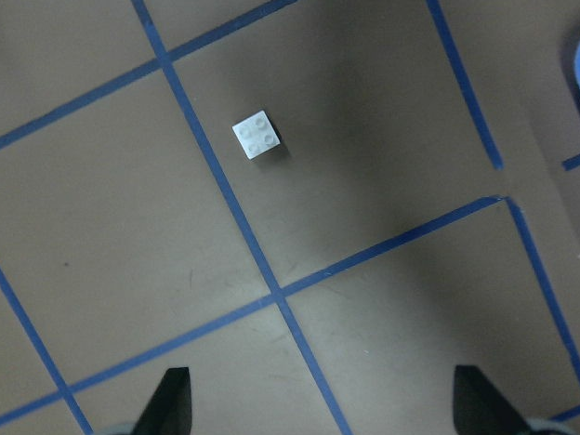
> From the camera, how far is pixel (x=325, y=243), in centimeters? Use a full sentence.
In this image, the depth of pixel (x=325, y=243) is roughly 41.1 cm.
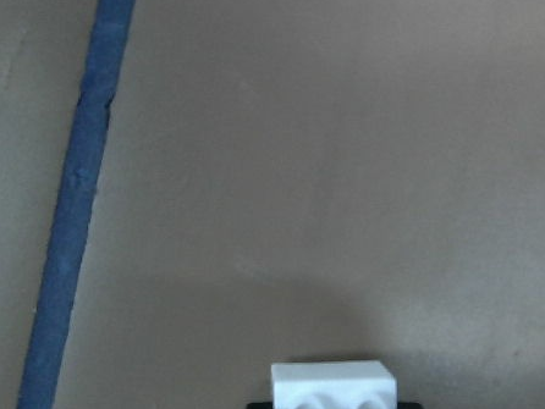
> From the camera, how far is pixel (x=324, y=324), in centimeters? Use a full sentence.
In this image, the depth of pixel (x=324, y=324) is roughly 16.7 cm.
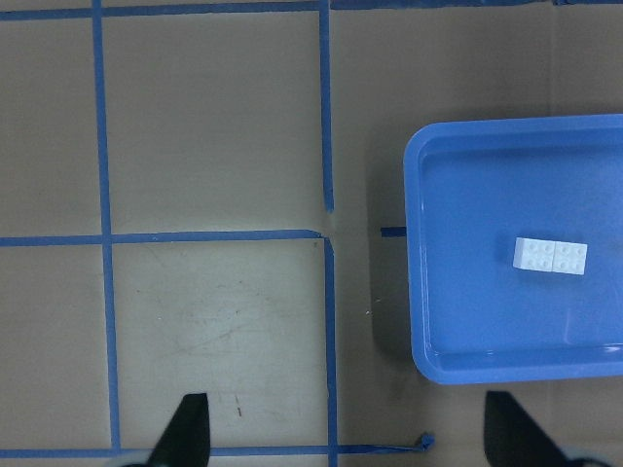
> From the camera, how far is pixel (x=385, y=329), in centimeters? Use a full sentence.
In this image, the depth of pixel (x=385, y=329) is roughly 48.7 cm.
